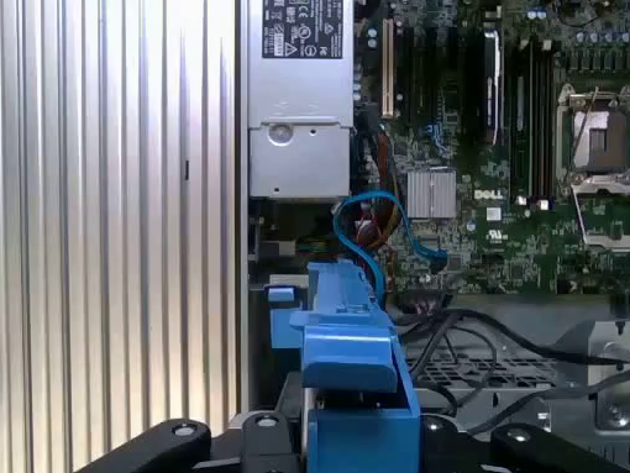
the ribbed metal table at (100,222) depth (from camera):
45.7 cm
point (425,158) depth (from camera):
45.1 cm
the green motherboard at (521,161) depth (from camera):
44.4 cm
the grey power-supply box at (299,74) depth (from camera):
30.3 cm
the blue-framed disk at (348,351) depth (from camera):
11.0 cm
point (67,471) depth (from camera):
45.8 cm
